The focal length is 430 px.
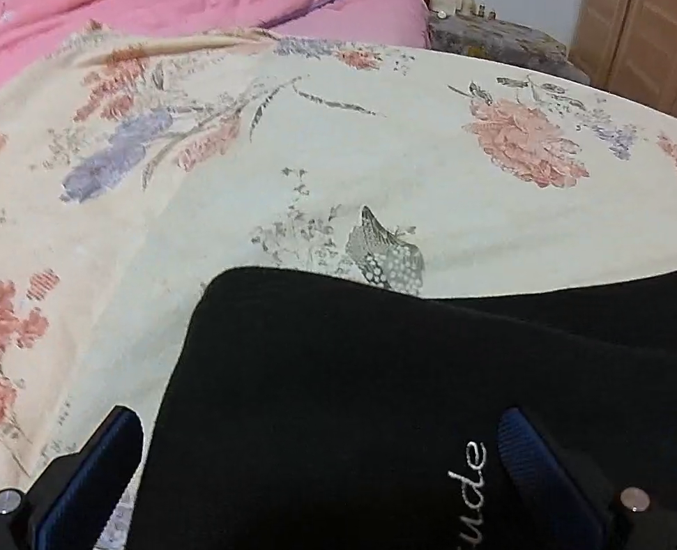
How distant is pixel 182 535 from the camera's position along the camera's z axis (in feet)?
0.271

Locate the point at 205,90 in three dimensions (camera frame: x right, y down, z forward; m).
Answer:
(-0.106, -0.150, 0.315)

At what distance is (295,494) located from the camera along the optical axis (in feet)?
0.299

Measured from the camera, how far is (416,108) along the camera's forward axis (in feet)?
0.925

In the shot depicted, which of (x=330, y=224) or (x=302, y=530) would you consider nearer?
(x=302, y=530)

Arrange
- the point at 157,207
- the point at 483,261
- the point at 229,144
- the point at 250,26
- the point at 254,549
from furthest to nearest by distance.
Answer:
the point at 250,26 → the point at 229,144 → the point at 157,207 → the point at 483,261 → the point at 254,549

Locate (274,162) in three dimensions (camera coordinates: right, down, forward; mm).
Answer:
(-36, -63, 235)

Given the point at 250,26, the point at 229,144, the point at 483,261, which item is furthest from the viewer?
the point at 250,26

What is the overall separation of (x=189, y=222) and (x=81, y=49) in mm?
330

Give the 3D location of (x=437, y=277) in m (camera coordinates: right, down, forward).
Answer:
(0.042, 0.001, 0.181)

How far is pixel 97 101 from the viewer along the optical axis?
0.314m

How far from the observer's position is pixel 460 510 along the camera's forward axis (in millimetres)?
90

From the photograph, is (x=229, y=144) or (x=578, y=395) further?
(x=229, y=144)

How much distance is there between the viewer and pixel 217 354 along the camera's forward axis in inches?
4.43

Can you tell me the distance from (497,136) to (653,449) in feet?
0.720

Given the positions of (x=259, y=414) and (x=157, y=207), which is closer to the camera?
(x=259, y=414)

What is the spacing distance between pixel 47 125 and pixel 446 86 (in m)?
0.331

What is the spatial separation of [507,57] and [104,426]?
1.428 m

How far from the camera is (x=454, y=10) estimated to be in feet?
4.357

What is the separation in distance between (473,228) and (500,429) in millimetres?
122

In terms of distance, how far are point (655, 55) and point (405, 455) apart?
1278 millimetres

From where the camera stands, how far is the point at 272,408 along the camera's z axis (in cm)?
10.4

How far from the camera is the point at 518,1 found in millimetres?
1327
